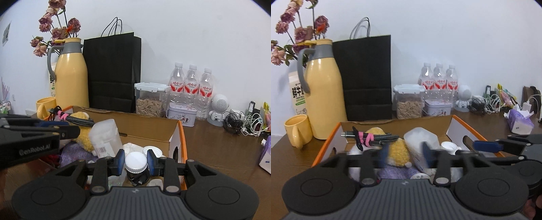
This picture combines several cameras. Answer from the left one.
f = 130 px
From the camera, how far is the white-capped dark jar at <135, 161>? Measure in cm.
11.6
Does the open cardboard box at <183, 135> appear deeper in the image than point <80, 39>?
no
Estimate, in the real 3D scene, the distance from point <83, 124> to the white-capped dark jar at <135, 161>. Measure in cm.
15.7
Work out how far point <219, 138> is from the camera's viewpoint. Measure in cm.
35.9
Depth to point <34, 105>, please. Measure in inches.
34.7
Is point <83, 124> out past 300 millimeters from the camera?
no
